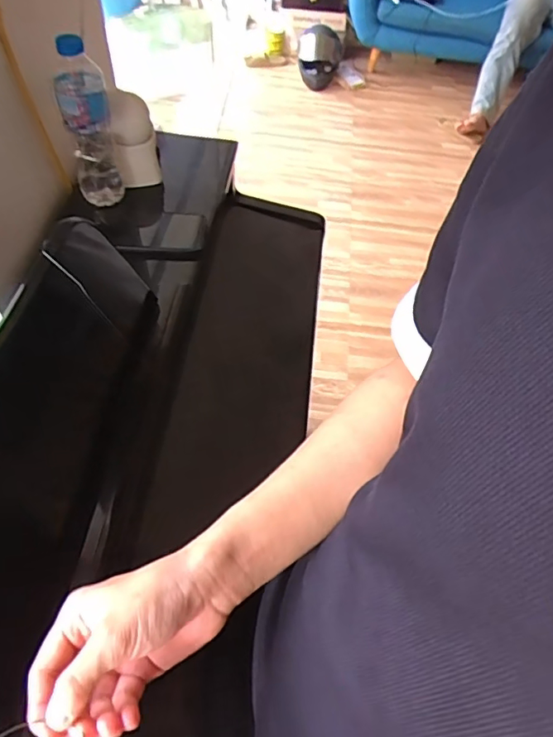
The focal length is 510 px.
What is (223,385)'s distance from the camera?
0.725 meters

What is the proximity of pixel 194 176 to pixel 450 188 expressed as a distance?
1.710 meters

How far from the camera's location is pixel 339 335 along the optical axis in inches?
70.35

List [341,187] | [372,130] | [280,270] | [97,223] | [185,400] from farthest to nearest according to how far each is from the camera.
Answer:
[372,130], [341,187], [280,270], [97,223], [185,400]

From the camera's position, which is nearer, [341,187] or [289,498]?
[289,498]

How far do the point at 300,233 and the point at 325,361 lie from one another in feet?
2.591

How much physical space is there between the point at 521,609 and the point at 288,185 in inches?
94.07

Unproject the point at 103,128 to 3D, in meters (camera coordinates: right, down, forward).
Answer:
(-0.226, -0.313, 0.669)

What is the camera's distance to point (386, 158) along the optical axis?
2.485 m

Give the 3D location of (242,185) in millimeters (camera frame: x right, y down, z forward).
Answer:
(-144, -784, 2198)

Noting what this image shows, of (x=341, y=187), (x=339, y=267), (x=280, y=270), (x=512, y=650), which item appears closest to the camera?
(x=512, y=650)

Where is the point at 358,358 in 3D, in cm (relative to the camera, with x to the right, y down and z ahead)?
(28.1, -3.3, 176.4)

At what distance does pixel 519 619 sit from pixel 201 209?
3.231 feet

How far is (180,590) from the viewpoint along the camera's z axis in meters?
0.312

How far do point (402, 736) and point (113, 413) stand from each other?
508 millimetres

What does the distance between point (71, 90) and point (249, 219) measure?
387 millimetres

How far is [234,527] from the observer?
1.118 feet

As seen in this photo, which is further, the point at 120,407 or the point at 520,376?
the point at 120,407

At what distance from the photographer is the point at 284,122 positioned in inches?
103.78

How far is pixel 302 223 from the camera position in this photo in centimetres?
98.1

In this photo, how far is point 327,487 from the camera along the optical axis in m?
0.362

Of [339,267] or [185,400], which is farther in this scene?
[339,267]

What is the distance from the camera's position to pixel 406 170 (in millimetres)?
2440
